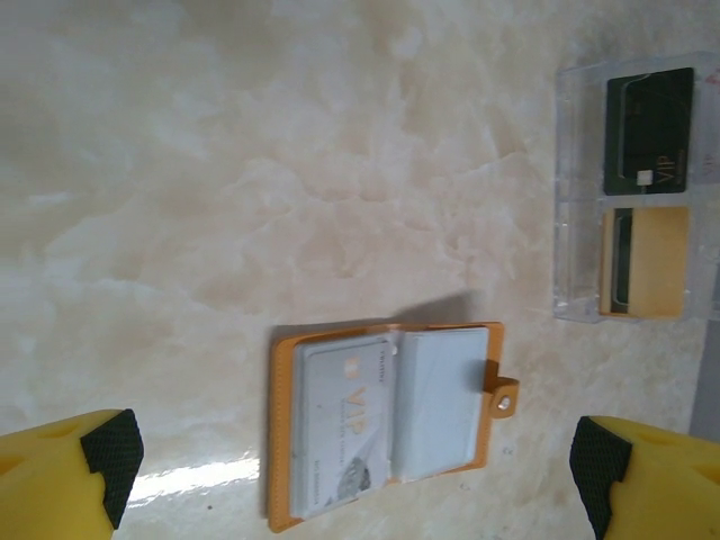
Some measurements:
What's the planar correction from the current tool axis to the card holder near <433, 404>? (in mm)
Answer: right by 49, down by 123
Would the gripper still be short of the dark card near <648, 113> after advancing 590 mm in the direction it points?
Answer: no
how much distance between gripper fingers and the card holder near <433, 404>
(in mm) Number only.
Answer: 195
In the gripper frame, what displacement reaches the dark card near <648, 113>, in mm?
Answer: right by 216, up by 37, forward by 276
